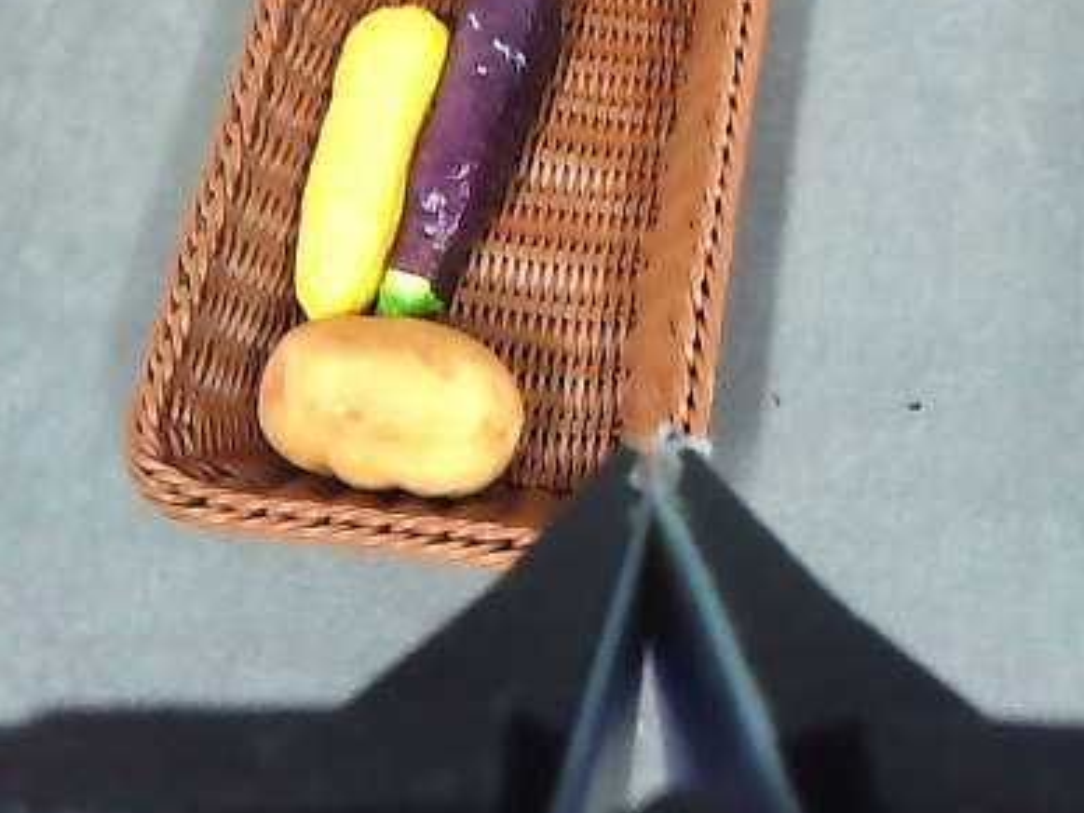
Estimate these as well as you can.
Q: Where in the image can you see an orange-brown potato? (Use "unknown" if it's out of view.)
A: (389, 403)
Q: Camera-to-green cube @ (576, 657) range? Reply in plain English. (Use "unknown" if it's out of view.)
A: unknown
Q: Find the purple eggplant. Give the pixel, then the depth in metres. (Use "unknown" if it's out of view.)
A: (473, 129), 0.481 m
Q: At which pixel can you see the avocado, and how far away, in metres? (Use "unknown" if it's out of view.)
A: unknown
